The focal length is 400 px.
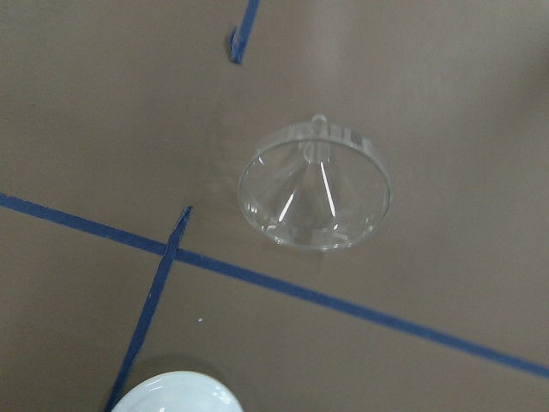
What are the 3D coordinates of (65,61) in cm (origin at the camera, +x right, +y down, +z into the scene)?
(-17.8, -12.5, 33.9)

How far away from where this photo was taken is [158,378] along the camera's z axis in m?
0.29

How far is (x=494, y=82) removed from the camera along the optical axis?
1.332 feet

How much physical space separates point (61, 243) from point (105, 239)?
0.03 meters

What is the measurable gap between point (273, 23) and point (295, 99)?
0.08m

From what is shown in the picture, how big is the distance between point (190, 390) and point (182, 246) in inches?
4.31

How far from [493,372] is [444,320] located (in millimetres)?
64

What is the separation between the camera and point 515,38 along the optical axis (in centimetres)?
42.1

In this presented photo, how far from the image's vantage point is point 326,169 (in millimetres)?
360

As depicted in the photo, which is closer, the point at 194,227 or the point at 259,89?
the point at 194,227

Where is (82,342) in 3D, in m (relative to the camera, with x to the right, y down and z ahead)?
(-0.146, 0.103, 0.303)

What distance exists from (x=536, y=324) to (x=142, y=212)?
36.8cm

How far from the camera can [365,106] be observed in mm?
377

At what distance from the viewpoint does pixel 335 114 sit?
0.37 m

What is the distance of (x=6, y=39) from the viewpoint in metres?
0.33

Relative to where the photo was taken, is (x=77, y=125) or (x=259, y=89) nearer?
(x=77, y=125)

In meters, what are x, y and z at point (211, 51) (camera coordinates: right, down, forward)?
(-0.057, -0.141, 0.362)

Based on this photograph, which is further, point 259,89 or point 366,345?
point 259,89

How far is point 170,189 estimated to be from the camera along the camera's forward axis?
334 mm

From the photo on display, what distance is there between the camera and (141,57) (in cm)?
35.0

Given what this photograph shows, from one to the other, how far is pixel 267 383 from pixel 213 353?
0.05m
